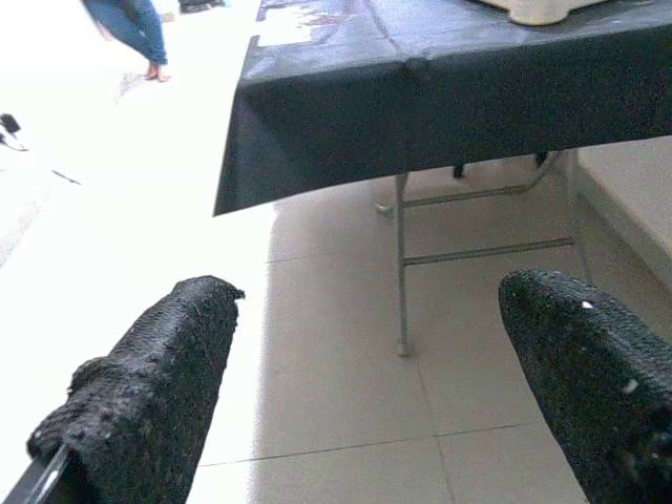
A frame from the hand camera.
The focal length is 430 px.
Question: By what amount is pixel (x=242, y=428) deeper than pixel (x=586, y=369)?
Answer: By about 0.876 m.

Question: Taking depth into account, what's the distance between pixel (x=586, y=369) and pixel (x=189, y=337)?
Answer: My estimate is 0.066 m.

Question: Which of these is closer to the viewer: pixel (x=312, y=464) or pixel (x=253, y=138)?
Answer: That's pixel (x=253, y=138).

Question: Work out how far pixel (x=524, y=71) is from the camera's viewpoint.
Answer: 0.393 m or so.

Question: Farther one, pixel (x=189, y=337) or pixel (x=423, y=62)?
Answer: Pixel (x=423, y=62) is further.

Question: Judging from the image, how far is pixel (x=242, y=428) from pixel (x=524, y=71)?
Answer: roughly 0.874 m

